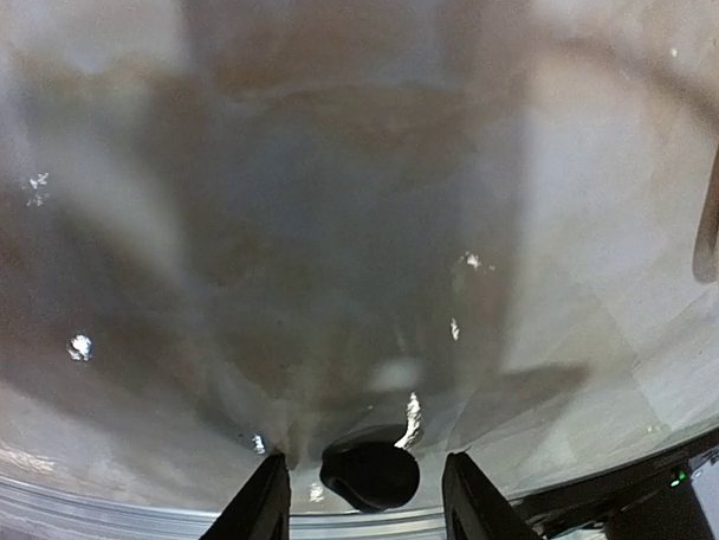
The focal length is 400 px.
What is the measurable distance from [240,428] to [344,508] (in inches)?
2.65

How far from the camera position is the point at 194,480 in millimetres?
99

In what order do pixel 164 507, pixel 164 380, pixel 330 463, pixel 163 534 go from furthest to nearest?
1. pixel 163 534
2. pixel 164 507
3. pixel 330 463
4. pixel 164 380

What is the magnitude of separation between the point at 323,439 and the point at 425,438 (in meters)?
0.025

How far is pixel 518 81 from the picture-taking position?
0.041 metres

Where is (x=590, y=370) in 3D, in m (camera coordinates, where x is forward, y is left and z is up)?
(0.084, -0.055, -0.024)

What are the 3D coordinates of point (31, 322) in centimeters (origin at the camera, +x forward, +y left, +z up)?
(5.5, 5.9, -1.0)

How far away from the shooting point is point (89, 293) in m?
0.053

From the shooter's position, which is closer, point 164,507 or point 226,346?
point 226,346

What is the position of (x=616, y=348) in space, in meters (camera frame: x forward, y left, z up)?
(0.080, -0.060, -0.019)

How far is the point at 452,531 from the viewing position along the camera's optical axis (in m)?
0.082

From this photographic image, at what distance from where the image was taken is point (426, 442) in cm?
9.4

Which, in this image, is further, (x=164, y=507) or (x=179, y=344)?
(x=164, y=507)

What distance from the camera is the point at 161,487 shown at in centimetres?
10.3

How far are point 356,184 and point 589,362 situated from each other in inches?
2.80

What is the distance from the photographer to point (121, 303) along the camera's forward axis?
55 mm

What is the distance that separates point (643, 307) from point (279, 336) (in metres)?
0.074

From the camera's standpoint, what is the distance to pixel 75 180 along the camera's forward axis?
41 mm

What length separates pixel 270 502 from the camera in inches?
2.91

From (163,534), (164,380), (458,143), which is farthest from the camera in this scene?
(163,534)

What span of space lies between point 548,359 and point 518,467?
0.067 m

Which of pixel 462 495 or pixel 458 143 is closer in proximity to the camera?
pixel 458 143

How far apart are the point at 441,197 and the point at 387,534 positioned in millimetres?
172
